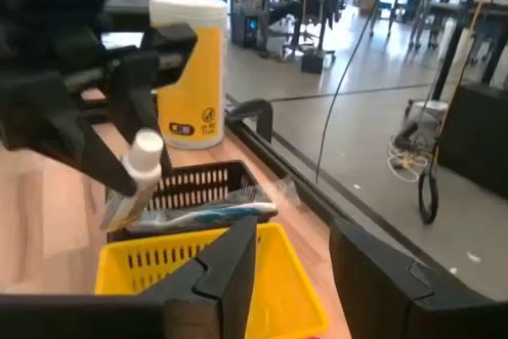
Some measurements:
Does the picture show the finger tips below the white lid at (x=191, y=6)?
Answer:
Yes.
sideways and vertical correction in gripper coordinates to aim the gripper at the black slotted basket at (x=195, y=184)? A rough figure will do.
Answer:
Left: 10 centimeters, down: 10 centimeters.
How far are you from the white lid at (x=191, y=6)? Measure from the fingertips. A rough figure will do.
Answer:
Approx. 42 centimeters.
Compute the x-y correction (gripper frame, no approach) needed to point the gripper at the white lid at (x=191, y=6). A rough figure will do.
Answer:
Left: 11 centimeters, up: 11 centimeters.
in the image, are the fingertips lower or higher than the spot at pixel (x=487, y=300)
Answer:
Higher.
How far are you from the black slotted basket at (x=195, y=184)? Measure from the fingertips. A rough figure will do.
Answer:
Approx. 31 centimeters.
